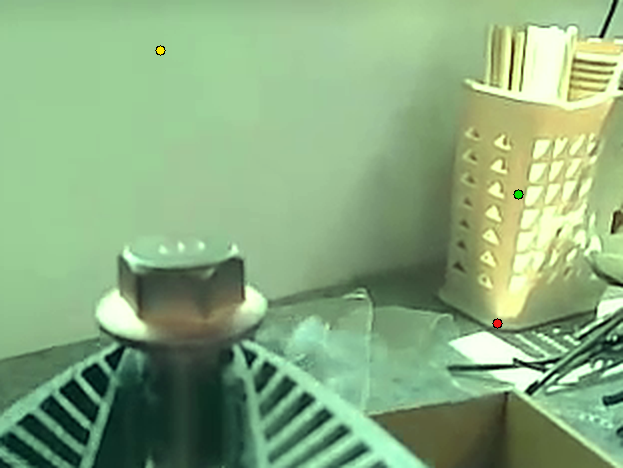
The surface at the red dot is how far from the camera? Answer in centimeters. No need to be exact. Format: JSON {"answer_cm": 67}
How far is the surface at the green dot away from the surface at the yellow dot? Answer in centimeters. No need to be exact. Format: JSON {"answer_cm": 27}
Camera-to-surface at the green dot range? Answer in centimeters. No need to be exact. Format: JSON {"answer_cm": 65}
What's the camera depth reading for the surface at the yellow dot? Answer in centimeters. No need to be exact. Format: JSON {"answer_cm": 55}
